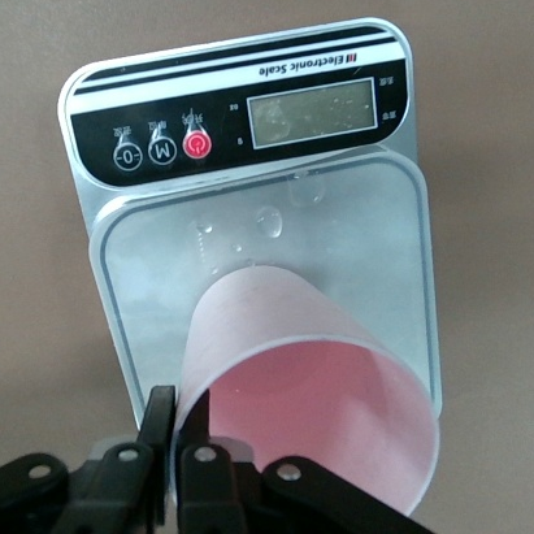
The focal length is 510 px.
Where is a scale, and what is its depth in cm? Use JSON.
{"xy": [222, 157], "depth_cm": 20.9}
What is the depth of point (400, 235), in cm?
21.4
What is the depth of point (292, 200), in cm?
20.5
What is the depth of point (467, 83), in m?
0.24
